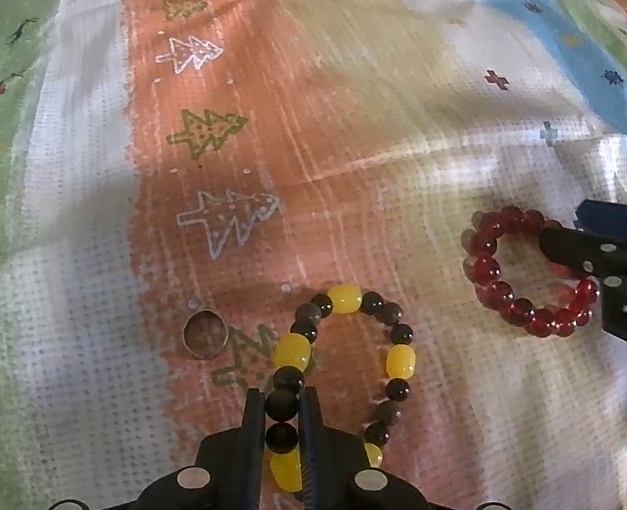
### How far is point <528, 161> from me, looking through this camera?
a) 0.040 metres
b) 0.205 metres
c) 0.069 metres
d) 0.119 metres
b

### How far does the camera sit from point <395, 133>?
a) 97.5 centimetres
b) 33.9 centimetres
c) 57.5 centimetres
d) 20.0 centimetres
d

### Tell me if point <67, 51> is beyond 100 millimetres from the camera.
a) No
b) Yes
b

